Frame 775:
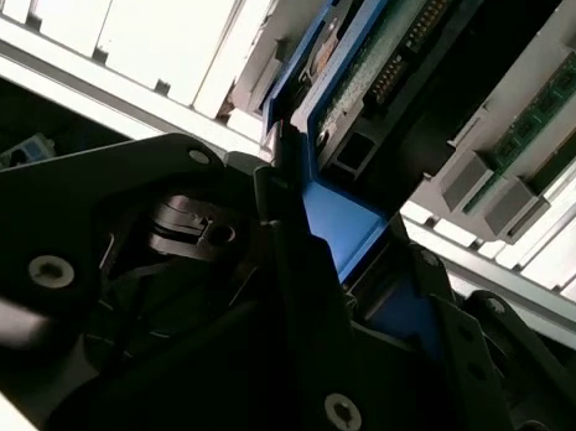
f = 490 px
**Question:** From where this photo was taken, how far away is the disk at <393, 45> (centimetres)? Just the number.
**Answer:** 11.7

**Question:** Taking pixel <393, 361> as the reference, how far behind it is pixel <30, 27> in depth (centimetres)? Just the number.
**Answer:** 19.1

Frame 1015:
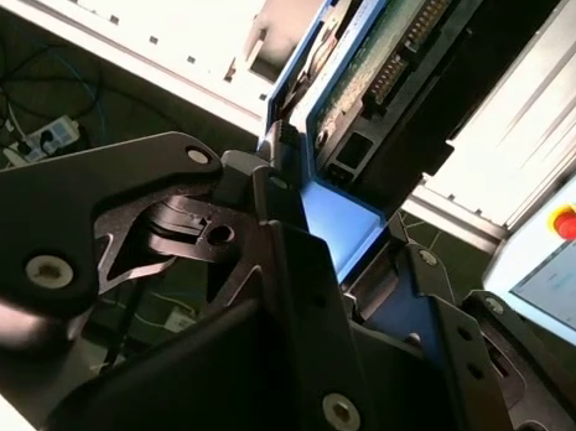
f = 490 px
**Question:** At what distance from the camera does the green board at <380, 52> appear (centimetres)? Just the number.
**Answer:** 12.5

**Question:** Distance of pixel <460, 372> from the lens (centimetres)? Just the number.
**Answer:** 8.7

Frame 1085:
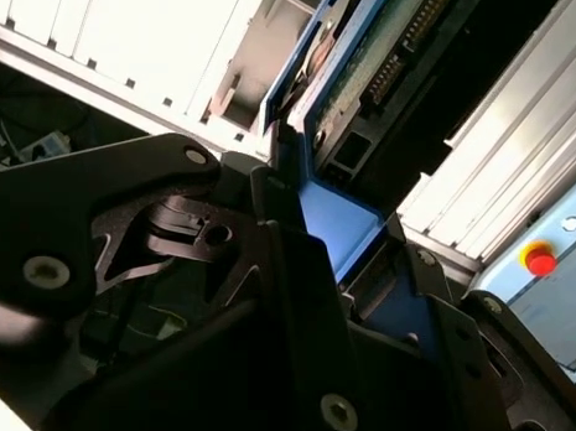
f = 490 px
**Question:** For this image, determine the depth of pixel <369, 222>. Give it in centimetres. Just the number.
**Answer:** 12.8

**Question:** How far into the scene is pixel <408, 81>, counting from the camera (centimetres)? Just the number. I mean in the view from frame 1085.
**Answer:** 12.0

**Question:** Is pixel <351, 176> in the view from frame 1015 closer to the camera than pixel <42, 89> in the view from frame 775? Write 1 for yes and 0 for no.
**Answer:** 1

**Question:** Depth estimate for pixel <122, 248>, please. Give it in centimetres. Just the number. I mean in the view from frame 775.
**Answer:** 10.0

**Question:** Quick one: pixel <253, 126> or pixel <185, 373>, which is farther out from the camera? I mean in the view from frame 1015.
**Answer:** pixel <253, 126>

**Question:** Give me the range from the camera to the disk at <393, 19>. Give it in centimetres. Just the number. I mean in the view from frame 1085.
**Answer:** 12.8

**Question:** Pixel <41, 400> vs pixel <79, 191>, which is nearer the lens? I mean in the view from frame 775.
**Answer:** pixel <41, 400>

